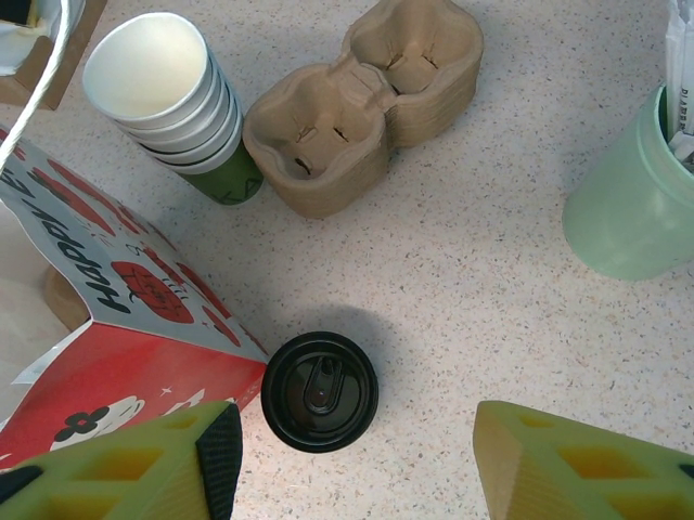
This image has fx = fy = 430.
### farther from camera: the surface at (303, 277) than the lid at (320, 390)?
Yes.

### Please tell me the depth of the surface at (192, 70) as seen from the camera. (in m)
0.302 m from the camera.

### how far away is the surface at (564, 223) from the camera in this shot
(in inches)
15.2 in from the camera.

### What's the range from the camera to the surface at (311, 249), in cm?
It's 41.6 cm away.

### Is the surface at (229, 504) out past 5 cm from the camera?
Yes.

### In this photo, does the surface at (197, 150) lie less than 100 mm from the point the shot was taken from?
No.

